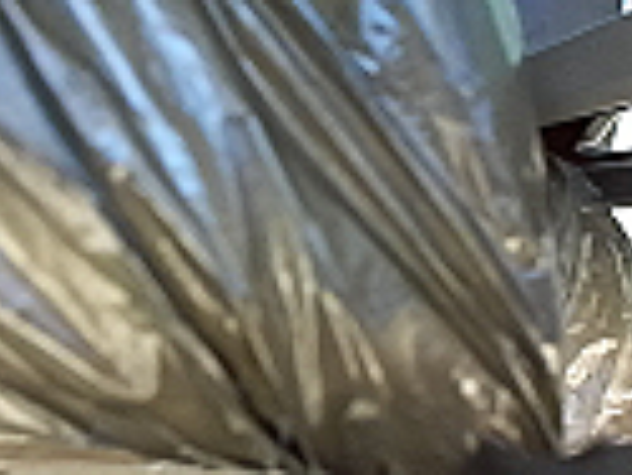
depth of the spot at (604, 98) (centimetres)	16
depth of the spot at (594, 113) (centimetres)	17
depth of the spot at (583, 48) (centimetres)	17
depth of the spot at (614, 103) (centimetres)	16
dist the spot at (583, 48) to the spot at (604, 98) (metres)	0.02
